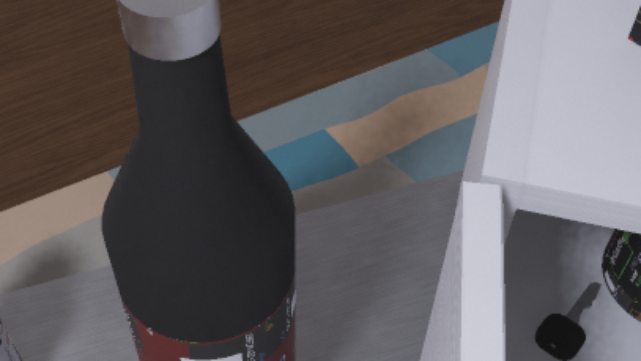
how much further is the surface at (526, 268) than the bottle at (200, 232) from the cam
0.227 meters

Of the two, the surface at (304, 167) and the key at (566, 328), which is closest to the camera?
the key at (566, 328)

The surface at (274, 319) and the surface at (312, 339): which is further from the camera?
the surface at (312, 339)

